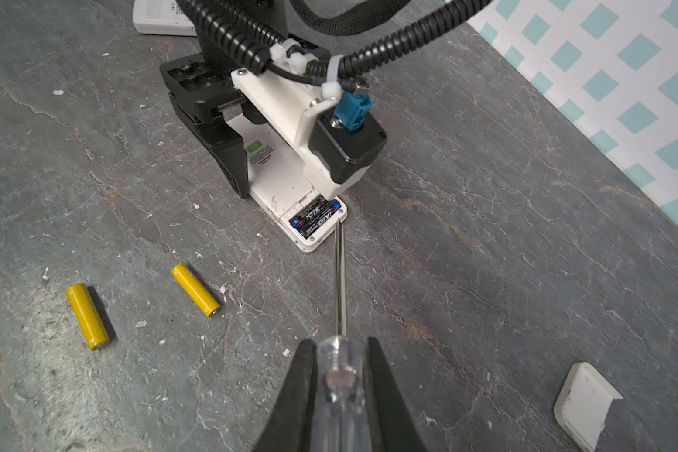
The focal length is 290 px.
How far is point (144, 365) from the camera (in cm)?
19.3
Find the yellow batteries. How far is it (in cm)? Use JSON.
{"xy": [89, 316], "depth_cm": 19.2}
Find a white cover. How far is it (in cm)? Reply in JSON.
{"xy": [581, 404], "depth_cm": 23.4}
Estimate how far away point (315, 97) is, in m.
0.15
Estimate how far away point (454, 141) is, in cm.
35.2
